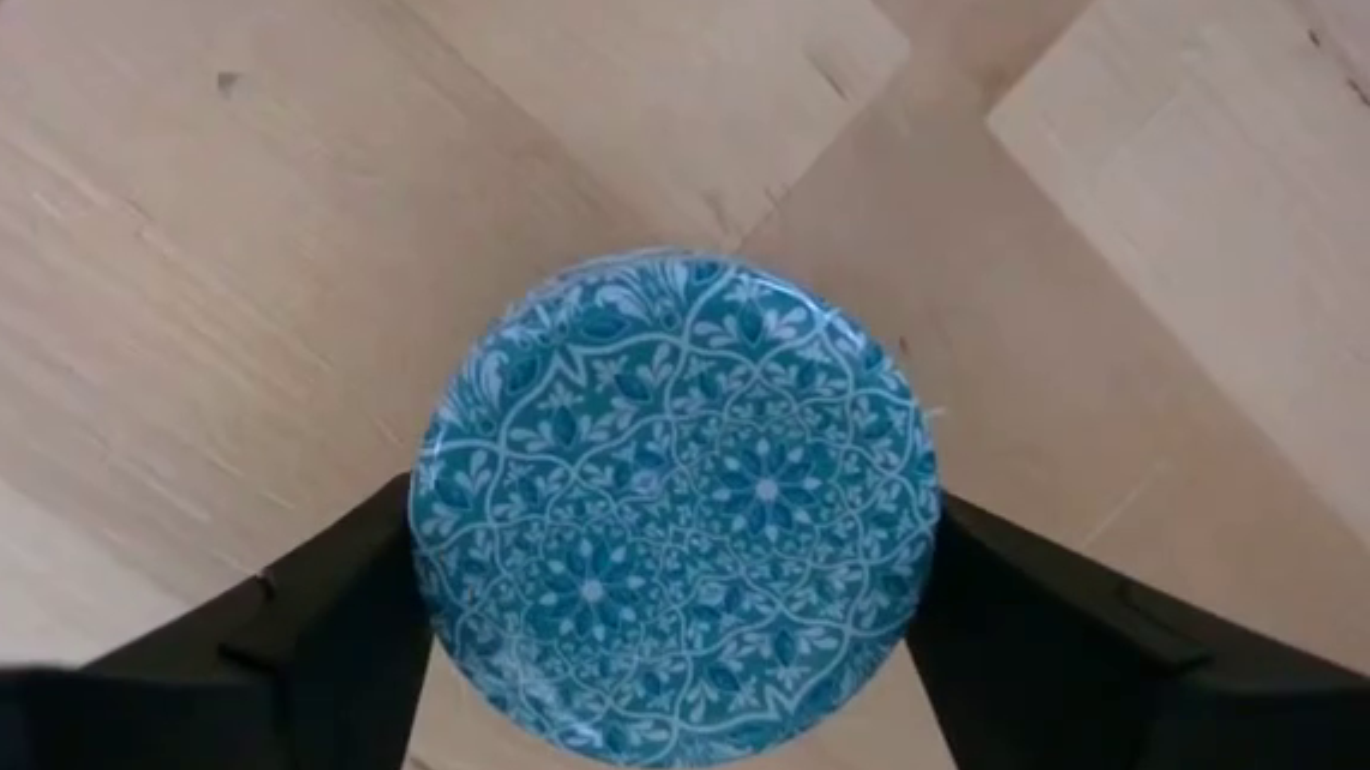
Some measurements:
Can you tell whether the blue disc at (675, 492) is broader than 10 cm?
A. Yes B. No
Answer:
B
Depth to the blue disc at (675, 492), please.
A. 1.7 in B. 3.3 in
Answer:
B
